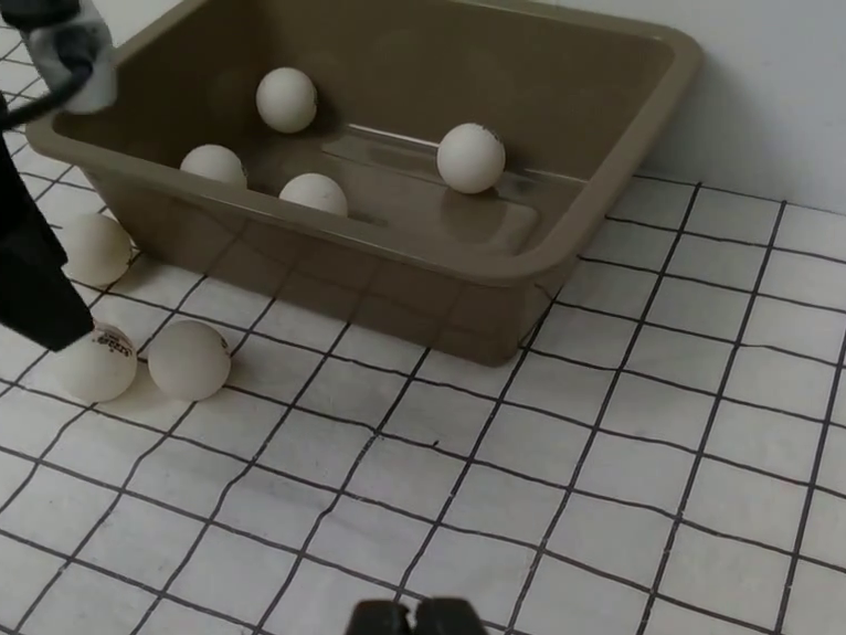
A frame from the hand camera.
> Would a 2 centimeters slot accommodate the ball located at column 471, row 147 widthwise?
no
> For this image, determine the depth of the ball located at column 471, row 147. Reply in plain English.
It's about 59.4 centimeters away.
